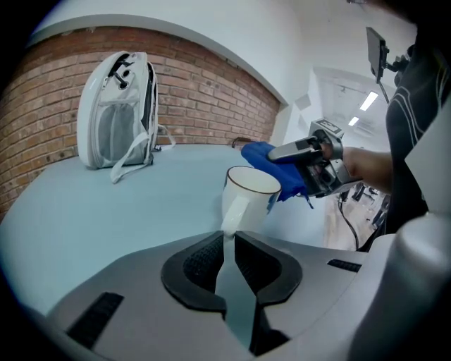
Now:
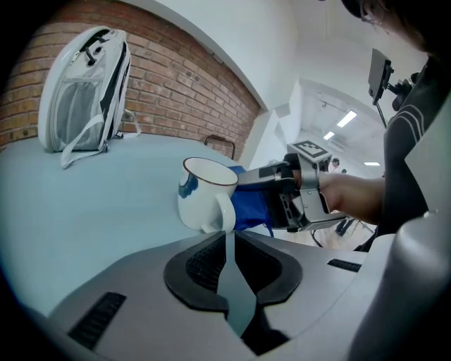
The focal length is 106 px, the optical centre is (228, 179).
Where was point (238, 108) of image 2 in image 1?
[259, 108]
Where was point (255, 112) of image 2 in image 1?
[276, 108]
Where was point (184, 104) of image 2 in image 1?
[209, 112]
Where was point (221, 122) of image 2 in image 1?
[245, 123]
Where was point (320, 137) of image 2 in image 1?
[345, 123]
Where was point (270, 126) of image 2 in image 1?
[292, 120]
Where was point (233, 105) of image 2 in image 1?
[254, 105]
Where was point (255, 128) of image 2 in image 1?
[278, 125]
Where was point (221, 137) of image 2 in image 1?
[247, 138]
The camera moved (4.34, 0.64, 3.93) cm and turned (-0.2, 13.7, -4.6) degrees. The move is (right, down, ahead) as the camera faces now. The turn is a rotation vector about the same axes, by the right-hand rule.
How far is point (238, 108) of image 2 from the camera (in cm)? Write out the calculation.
Same point in image 1: (259, 108)
Lens distortion: too large to triangulate
Estimated depth ~ 103.9 cm
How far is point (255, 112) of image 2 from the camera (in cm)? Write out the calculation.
Same point in image 1: (276, 108)
Lens distortion: too large to triangulate
Estimated depth ~ 131.4 cm
